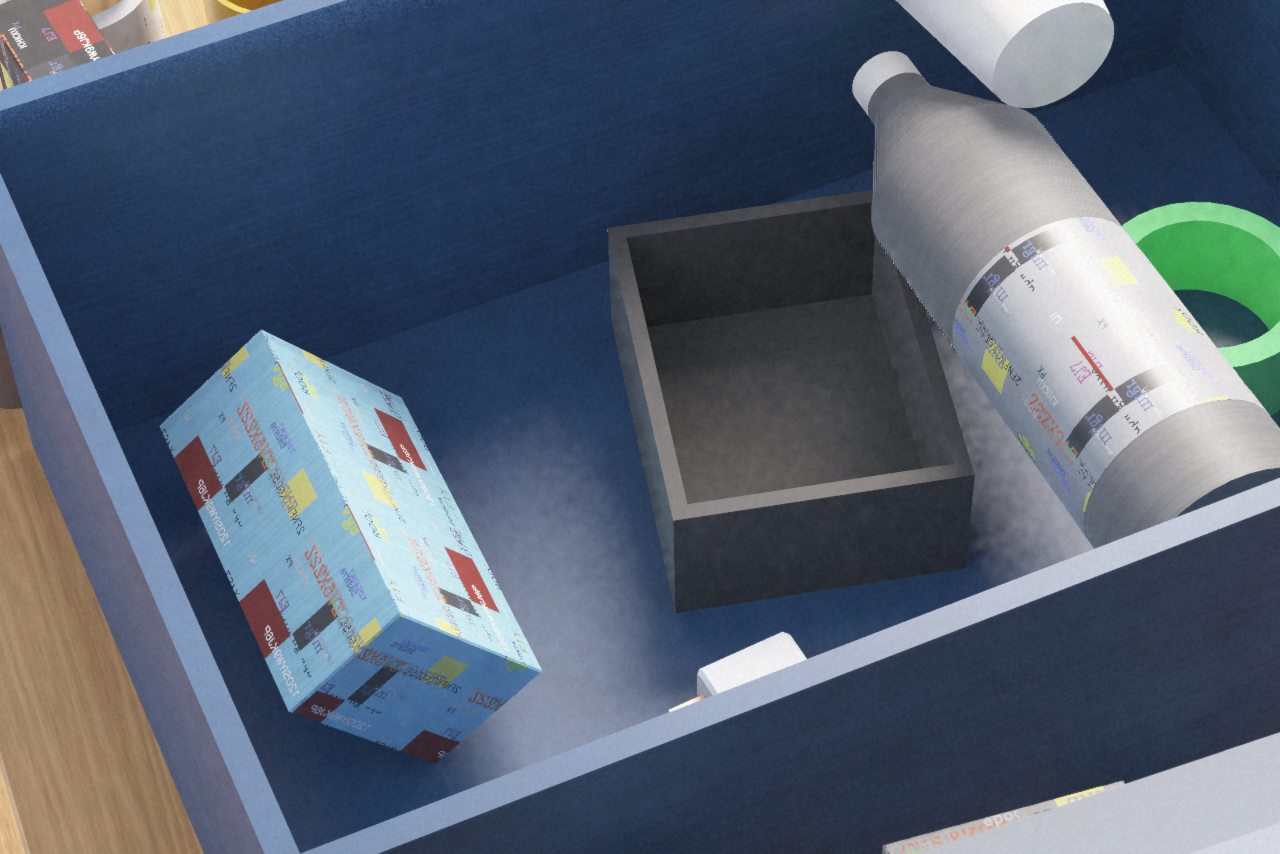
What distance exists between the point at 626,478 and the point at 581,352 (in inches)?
3.03

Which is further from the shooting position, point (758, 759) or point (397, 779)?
point (397, 779)

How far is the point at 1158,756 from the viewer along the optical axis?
4.285 ft

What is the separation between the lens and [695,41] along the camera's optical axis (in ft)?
4.863

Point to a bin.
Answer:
[786,403]

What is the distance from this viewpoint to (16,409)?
5.004 ft

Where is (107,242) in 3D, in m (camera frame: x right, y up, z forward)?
(-0.228, 0.079, 1.420)

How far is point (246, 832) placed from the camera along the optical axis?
1.155 meters

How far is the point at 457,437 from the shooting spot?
1.505 meters

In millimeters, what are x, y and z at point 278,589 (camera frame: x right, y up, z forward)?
(-147, -66, 1347)

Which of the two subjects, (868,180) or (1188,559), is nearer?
(1188,559)

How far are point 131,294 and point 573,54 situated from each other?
0.723ft

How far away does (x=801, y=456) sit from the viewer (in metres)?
1.490

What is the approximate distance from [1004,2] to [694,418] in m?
0.241

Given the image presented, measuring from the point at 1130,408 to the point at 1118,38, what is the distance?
0.353 m

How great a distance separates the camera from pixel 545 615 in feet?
4.733

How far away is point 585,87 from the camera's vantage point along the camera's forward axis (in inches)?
58.04

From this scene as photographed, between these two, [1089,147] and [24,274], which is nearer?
[24,274]

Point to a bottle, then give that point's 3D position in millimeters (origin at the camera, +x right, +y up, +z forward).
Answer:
[1056,310], at (169, 47, 1346)
